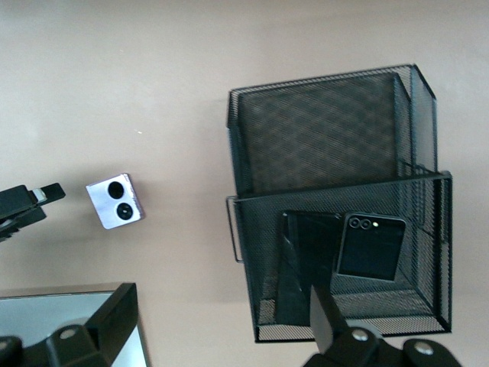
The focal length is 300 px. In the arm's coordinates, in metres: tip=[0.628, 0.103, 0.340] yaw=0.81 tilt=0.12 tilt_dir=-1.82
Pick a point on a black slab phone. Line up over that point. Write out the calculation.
Black slab phone: pixel (294, 267)
Where the gripper would land: (254, 202)
Offset right in the picture ≈ 0.052 m
Offset up in the picture ≈ -0.085 m
Picture right, in the arm's axes = (cos(yaw), sin(yaw)) = (cos(0.81), sin(0.81)) = (0.689, 0.724)
Picture up, in the arm's axes = (-sin(yaw), cos(yaw)) = (-0.724, 0.689)
Move = offset right × picture right + offset up × picture up = 0.052 × (0.689, 0.724) + (-0.085) × (-0.724, 0.689) = (0.097, -0.021) m
New position = tip + move = (0.628, 0.103) + (0.097, -0.021) = (0.725, 0.082) m
Distance to move = √(0.097² + (-0.021)²) = 0.099 m
Lined up before the move (within 0.02 m)? 0.099 ≥ 0.02, so no
